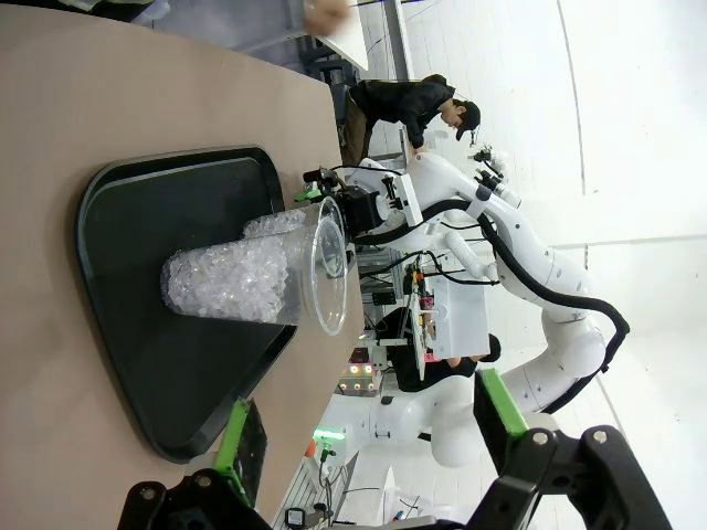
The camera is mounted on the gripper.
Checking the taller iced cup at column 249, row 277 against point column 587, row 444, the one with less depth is point column 587, row 444.
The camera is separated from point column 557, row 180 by 11.8 ft.
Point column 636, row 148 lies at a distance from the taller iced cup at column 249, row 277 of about 14.3 ft.
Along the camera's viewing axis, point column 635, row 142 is 10.5 ft out.
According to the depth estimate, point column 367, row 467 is 10.5 ft from the camera.
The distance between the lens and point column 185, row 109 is 1.2 ft.
